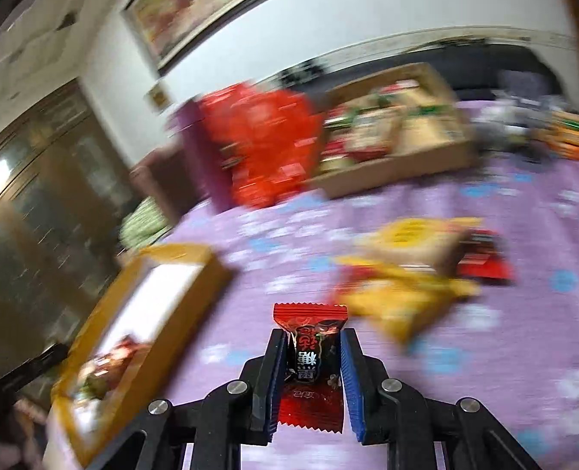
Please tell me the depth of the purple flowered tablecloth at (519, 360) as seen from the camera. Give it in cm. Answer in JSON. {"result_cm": 10.2}
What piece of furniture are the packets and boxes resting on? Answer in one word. Table
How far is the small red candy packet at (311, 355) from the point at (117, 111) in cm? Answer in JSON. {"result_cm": 347.8}
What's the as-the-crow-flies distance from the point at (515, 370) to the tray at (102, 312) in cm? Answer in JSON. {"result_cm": 52.2}
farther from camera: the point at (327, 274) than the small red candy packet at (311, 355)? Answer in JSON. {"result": true}
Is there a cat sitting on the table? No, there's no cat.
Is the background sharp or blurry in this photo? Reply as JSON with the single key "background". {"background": "blurry"}
